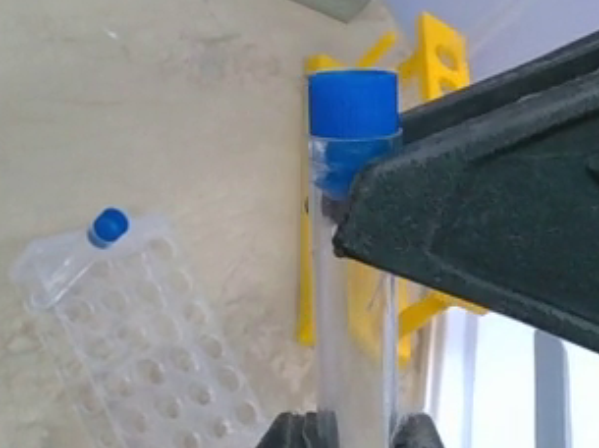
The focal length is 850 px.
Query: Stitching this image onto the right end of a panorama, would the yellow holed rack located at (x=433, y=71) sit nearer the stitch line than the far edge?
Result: no
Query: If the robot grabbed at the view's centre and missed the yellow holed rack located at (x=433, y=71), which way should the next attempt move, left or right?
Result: right
